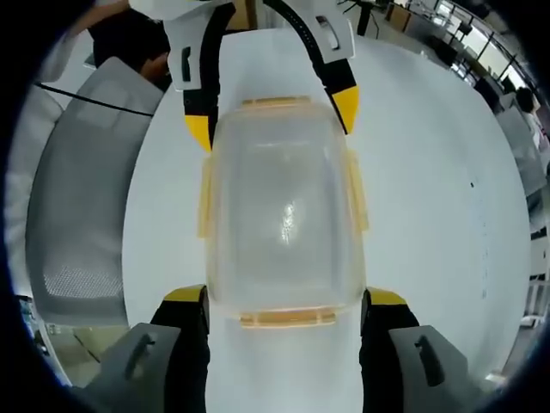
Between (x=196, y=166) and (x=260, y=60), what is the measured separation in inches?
10.06

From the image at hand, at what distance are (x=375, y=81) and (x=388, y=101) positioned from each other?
0.059m

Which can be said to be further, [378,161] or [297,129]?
[378,161]

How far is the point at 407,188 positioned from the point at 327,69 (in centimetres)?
18.2

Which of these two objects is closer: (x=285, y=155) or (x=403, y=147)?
(x=285, y=155)

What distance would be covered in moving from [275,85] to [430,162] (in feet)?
0.893

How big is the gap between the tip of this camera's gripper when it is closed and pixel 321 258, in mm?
35

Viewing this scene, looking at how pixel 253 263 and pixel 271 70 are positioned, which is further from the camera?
pixel 271 70

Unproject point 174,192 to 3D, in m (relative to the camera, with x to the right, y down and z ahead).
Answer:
(-0.137, -0.022, 0.204)

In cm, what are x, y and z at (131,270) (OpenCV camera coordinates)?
(-21.2, 8.6, 18.0)

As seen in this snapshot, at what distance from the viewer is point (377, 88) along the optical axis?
0.243m

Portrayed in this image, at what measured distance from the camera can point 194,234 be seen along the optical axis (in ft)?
0.624

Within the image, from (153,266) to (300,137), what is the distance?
9.25 inches

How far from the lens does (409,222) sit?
0.184 meters

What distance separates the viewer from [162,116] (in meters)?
0.245

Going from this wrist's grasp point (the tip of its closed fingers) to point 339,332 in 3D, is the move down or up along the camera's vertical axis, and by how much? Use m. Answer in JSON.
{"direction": "down", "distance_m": 0.078}

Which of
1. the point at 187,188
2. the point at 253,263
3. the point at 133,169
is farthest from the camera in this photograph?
the point at 133,169

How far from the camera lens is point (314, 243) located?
6.11 inches

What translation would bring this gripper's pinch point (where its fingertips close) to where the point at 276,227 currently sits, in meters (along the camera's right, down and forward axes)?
(-0.016, -0.039, 0.035)

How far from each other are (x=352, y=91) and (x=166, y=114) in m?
0.306

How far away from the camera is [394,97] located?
0.238 meters

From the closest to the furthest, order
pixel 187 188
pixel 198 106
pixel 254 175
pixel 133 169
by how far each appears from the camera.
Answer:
pixel 198 106, pixel 254 175, pixel 187 188, pixel 133 169

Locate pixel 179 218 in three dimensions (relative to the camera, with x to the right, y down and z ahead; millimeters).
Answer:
(-124, 11, 195)

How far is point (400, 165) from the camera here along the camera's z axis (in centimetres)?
20.3

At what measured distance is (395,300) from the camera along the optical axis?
0.078 metres

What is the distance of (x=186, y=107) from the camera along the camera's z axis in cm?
11.0

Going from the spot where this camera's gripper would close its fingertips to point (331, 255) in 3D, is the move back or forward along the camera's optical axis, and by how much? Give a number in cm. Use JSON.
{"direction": "forward", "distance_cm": 2.3}
